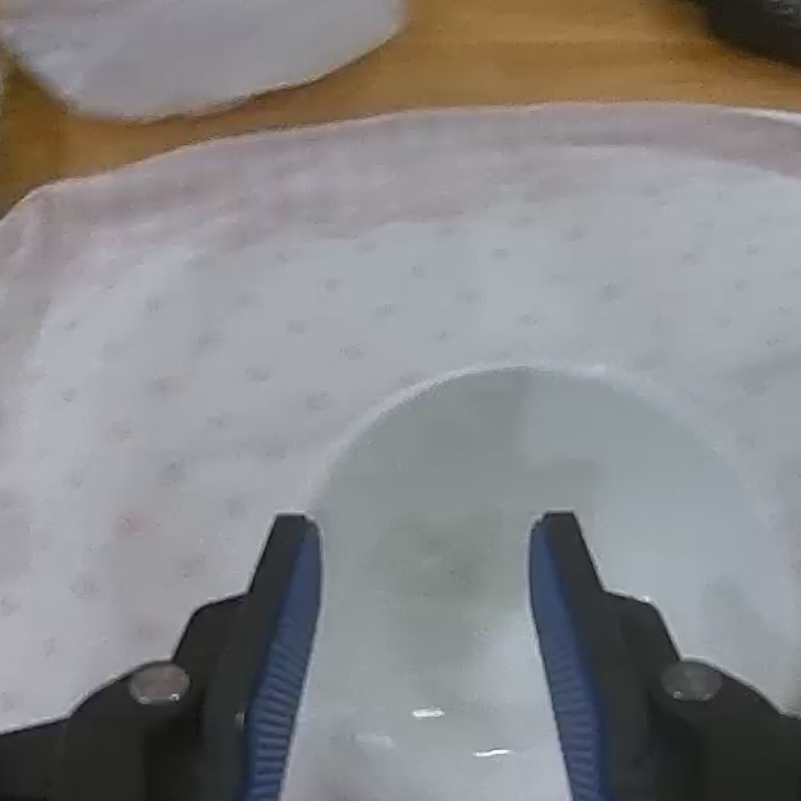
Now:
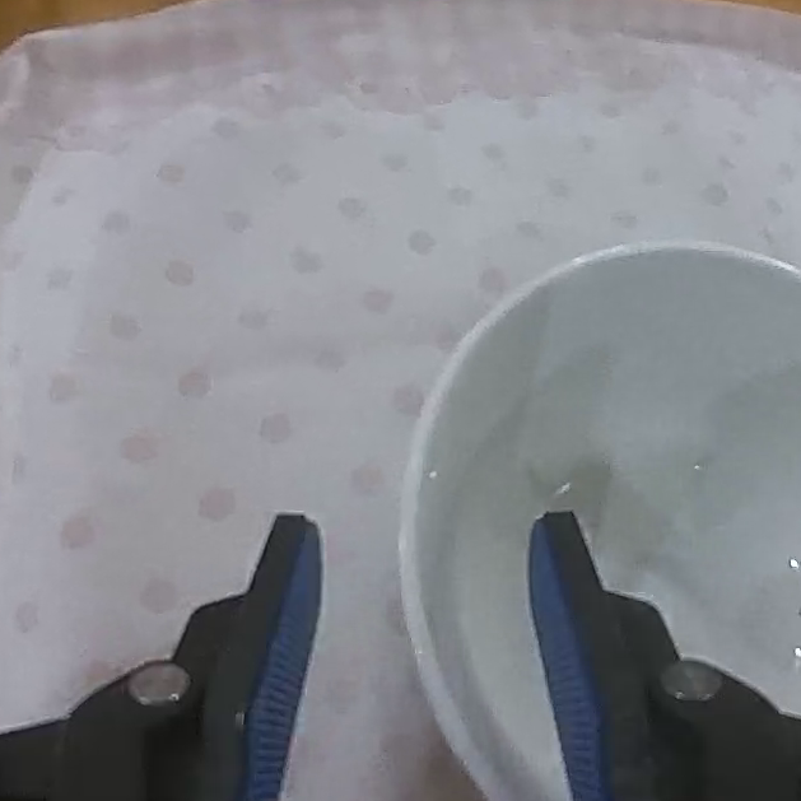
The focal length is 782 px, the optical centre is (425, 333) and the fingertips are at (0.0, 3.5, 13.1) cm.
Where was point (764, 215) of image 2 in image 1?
[662, 302]
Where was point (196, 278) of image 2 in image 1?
[175, 388]
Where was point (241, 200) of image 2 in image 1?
[210, 323]
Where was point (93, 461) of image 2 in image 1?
[100, 534]
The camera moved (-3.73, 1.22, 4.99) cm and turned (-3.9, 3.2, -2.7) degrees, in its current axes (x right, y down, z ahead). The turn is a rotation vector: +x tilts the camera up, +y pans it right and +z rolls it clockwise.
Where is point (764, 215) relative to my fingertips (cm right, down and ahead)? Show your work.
Match in image 1: (662, 302)
Lens distortion: too large to triangulate
Estimated depth ≈ 23.8 cm
Right of the camera ≈ 11.2 cm
Down from the camera ≈ -3.9 cm
From the fingertips = (right, down, depth) - fingertips = (11.2, -3.9, 23.8) - (0.0, 3.5, 13.1) = (11.2, -7.4, 10.7) cm
Is that point where the fingertips would close? no
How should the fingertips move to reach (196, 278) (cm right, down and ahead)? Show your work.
Match in image 1: (175, 388)
Lens distortion: small
Without the rotation = (175, 388) rotated by (3.9, -3.2, 2.7) degrees = (125, 322)
Disparity in x = 125 - 196 = -71 px
Pixels from centre = 125 - 425 = -300 px
Depth = (focal length · move right - pixels from centre · move ahead) / disparity = (782 · (-3.73) - (-300) · 4.99) / (-71) = (-2916.86 - (-1497)) / (-71) = -1419.86 / (-71) = 20.0 cm
Right of the camera ≈ -6.0 cm
Down from the camera ≈ -1.5 cm
From the fingertips = (right, down, depth) - fingertips = (-6.0, -1.5, 20.0) - (0.0, 3.5, 13.1) = (-6.0, -5.0, 6.9) cm
Is that point where the fingertips would close? no
